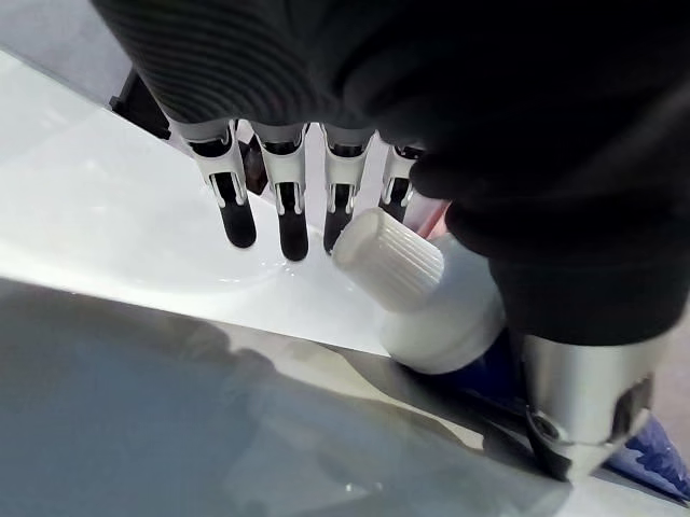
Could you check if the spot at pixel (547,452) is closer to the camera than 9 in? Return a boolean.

true

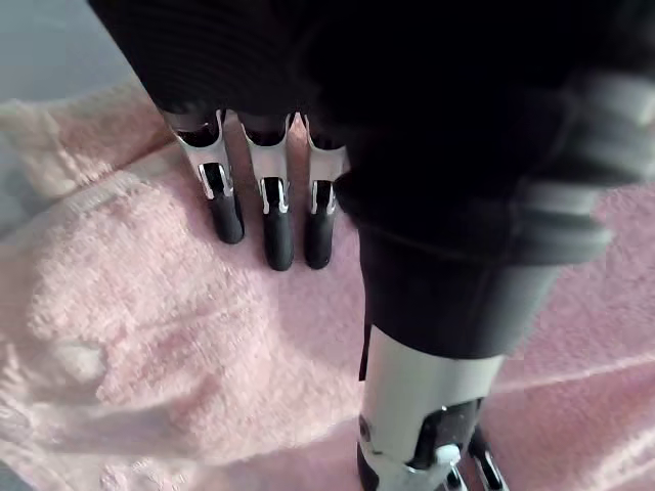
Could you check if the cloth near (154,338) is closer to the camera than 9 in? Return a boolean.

true

